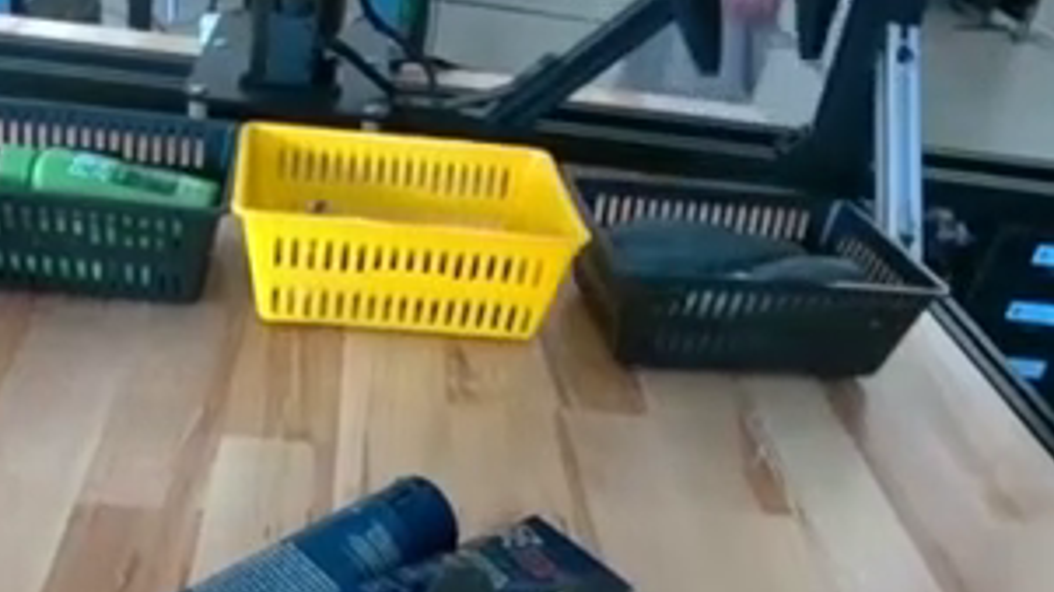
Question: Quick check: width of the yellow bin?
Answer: 5.6 inches

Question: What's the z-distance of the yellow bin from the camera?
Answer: 18.9 inches

